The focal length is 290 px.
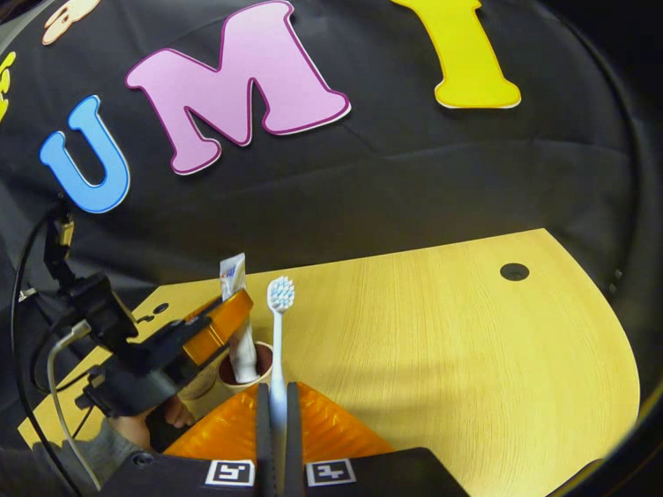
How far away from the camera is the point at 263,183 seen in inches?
19.63

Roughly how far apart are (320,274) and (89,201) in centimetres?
62.7

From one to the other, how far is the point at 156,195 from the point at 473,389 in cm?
67.5

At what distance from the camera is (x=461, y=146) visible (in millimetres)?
418

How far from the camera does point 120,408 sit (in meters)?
0.148

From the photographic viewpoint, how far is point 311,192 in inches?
19.92

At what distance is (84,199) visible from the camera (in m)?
0.519

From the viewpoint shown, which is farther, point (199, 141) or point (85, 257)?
point (85, 257)

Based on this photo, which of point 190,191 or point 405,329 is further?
point 190,191

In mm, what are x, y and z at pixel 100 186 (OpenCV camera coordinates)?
(-537, -183, 495)

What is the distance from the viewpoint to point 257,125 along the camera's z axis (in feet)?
1.398

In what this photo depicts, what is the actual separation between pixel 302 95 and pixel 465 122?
27.0 cm

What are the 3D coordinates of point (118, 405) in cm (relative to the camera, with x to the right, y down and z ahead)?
(-16.7, 14.8, 14.9)

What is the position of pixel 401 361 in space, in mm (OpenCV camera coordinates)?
(95, 160, 330)

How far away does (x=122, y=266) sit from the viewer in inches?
27.42

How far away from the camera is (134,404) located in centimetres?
15.4

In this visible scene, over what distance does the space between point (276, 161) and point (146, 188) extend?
0.990ft

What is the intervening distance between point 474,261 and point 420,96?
0.328 m

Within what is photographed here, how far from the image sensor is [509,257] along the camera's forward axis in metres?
0.447

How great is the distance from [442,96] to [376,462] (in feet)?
1.619

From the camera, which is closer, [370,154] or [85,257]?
[370,154]
